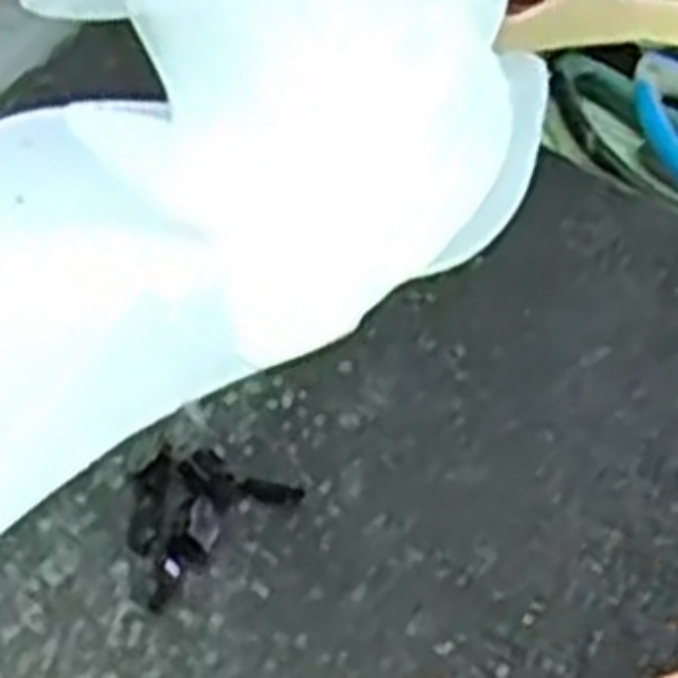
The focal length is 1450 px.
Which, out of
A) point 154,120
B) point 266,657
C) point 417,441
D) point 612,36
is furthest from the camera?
point 612,36

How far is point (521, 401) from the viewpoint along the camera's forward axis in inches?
15.18

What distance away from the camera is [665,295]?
424 mm

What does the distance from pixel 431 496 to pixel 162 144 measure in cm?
13.5

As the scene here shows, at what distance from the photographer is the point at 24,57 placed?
42.9 cm

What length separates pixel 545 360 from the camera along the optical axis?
15.65 inches

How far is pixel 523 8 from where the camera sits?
490mm

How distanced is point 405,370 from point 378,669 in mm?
85

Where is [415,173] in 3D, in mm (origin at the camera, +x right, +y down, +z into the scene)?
(23, -49, 431)

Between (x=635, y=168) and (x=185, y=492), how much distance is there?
0.228m

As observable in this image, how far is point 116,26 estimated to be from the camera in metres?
0.444

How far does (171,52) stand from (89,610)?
0.190m

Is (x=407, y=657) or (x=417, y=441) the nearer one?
(x=407, y=657)

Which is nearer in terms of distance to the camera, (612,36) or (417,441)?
(417,441)

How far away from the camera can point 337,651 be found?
32.8 cm

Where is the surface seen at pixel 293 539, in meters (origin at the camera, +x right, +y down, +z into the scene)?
(-0.011, 0.046, 0.343)

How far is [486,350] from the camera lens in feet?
1.291

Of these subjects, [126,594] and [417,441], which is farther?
[417,441]

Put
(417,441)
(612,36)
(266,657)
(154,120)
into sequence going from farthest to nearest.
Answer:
1. (612,36)
2. (154,120)
3. (417,441)
4. (266,657)

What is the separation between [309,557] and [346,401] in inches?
1.82

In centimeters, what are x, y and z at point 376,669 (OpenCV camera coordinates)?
(0.8, 7.2, 32.7)

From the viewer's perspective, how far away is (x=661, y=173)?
491mm

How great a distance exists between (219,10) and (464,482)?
0.177 metres
